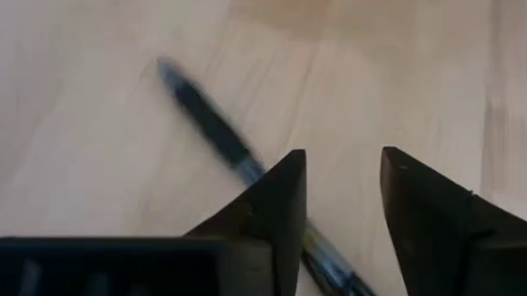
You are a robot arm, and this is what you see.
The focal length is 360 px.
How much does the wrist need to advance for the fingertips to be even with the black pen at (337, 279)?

~1.1 cm

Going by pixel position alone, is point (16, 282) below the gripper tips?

yes

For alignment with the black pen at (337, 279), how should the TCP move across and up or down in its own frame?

right by 0.3 cm, then down by 5.6 cm

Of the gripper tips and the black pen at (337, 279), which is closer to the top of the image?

the gripper tips

